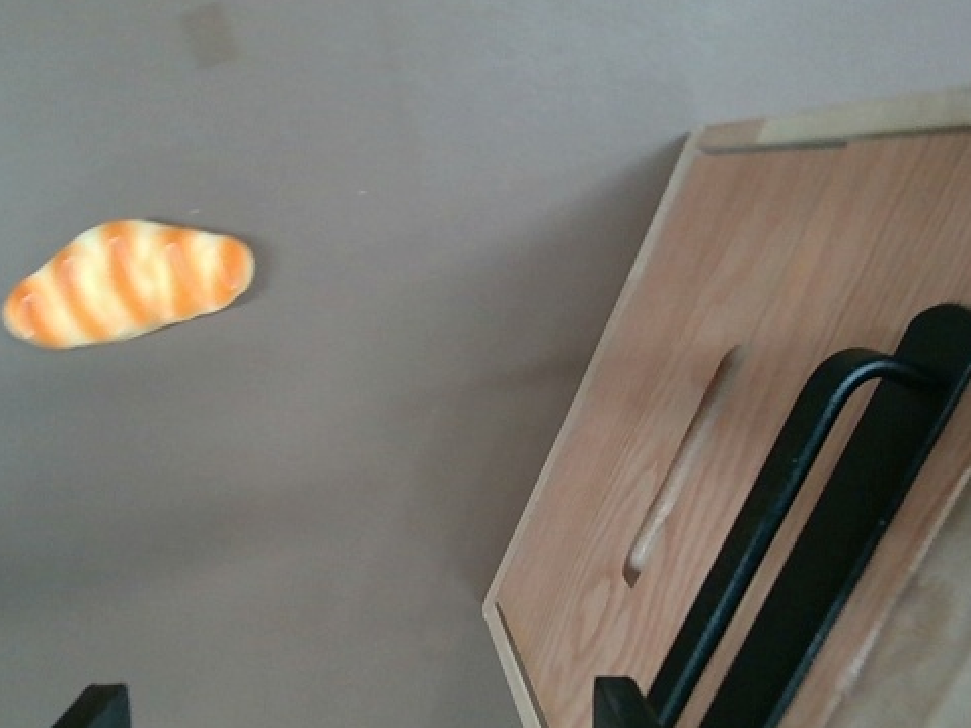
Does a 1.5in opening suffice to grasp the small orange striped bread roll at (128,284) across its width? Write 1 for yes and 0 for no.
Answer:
0
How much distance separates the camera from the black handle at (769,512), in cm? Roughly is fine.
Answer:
24cm
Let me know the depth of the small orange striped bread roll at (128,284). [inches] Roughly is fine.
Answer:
16in
